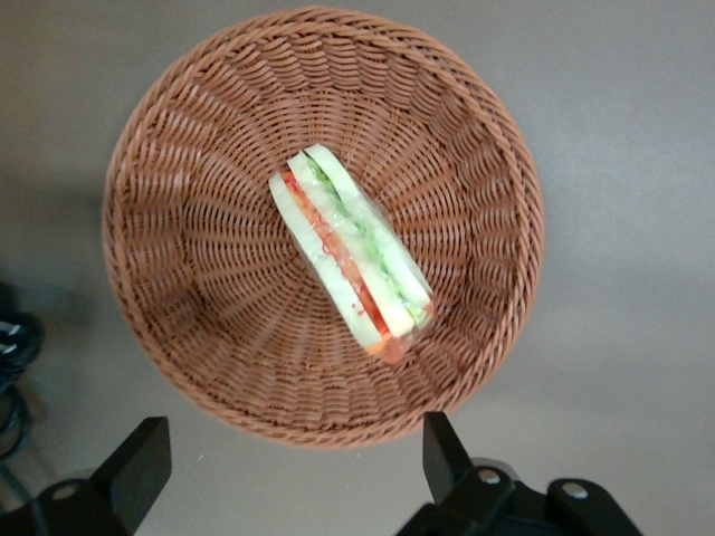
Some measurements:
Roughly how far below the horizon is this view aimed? 78 degrees.
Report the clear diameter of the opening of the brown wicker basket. 27 cm.
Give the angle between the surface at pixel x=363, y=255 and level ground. 42 degrees.
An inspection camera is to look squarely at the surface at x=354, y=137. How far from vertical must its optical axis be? 5 degrees.
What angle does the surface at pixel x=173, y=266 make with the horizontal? 61 degrees.
